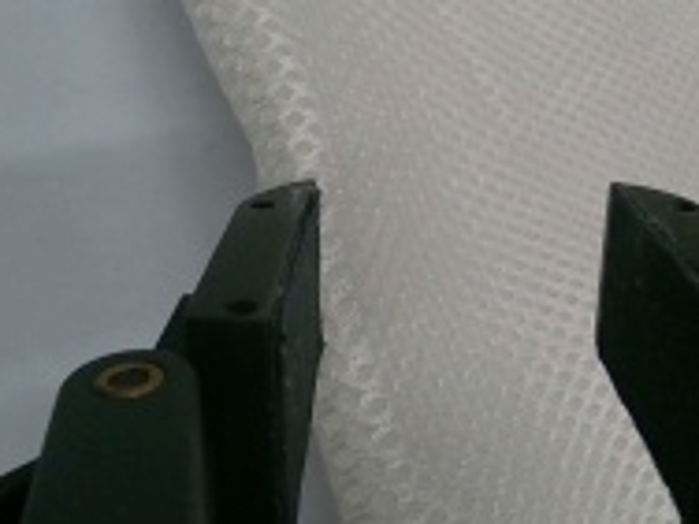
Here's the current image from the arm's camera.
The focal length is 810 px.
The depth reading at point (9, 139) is 5.9in.
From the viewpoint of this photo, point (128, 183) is 6.1in away.
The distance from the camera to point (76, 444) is 2.6in.
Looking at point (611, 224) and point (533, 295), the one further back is point (533, 295).
